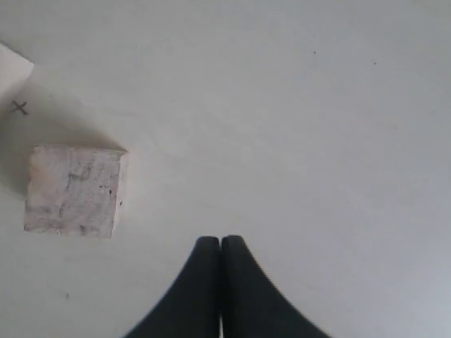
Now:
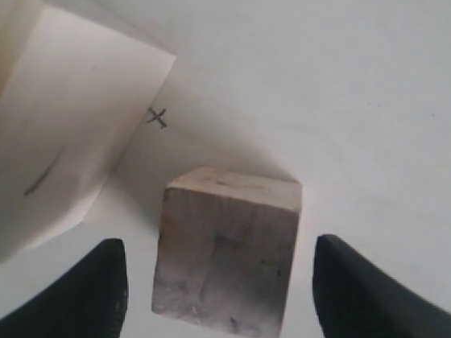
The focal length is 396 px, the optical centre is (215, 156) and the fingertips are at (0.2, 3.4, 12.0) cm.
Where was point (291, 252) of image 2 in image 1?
[117, 177]
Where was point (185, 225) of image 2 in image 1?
[48, 169]
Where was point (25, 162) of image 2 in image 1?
out of view
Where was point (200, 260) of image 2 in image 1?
[58, 191]
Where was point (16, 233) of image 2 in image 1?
out of view
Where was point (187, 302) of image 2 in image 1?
[50, 220]
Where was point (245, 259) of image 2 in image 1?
[89, 186]
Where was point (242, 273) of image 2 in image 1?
[87, 195]
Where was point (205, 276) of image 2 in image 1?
[62, 201]
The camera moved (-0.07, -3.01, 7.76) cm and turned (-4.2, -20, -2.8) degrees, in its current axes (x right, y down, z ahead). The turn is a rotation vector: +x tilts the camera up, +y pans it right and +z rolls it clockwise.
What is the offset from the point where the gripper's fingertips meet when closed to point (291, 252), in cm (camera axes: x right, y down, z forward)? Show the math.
Same point in image 1: (117, 177)
Lens distortion: small
Corrected for the turn = (117, 177) rotated by (4.2, 20, 2.8) degrees = (257, 146)
Shift in y = 146 - 252 = -106 px
Pixels from centre = 146 - 156 = -10 px
Depth = (focal length × move down - pixels from centre × move ahead) / shift = (396 × (-3.01) - (-10) × 7.76) / (-106) = (-1191.96 - (-77.6)) / (-106) = -1114.36 / (-106) = 10.5 cm
Right of the camera = (x - centre x) × depth / focal length = (291 - 215) × 10.5 / 396 = 2.0 cm
Down from the camera = (y - centre y) × depth / focal length = (252 - 156) × 10.5 / 396 = 2.5 cm
Offset = (right, down, depth) - fingertips = (2.0, 2.5, 10.5) - (0.2, 3.4, 12.0) = (1.8, -0.9, -1.5) cm
Is that point where the fingertips would close? maybe
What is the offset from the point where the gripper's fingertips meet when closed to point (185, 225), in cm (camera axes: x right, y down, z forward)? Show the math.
Same point in image 1: (48, 169)
Lens distortion: small
Corrected for the turn = (48, 169) rotated by (4.2, 20, 2.8) degrees = (195, 135)
Shift in y = 135 - 225 = -90 px
Pixels from centre = 135 - 156 = -21 px
Depth = (focal length × move down - pixels from centre × move ahead) / shift = (396 × (-3.01) - (-21) × 7.76) / (-90) = (-1191.96 - (-162.96)) / (-90) = -1029 / (-90) = 11.4 cm
Right of the camera = (x - centre x) × depth / focal length = (185 - 215) × 11.4 / 396 = -0.9 cm
Down from the camera = (y - centre y) × depth / focal length = (225 - 156) × 11.4 / 396 = 2.0 cm
Offset = (right, down, depth) - fingertips = (-0.9, 2.0, 11.4) - (0.2, 3.4, 12.0) = (-1.1, -1.4, -0.6) cm
Is that point where the fingertips would close? maybe
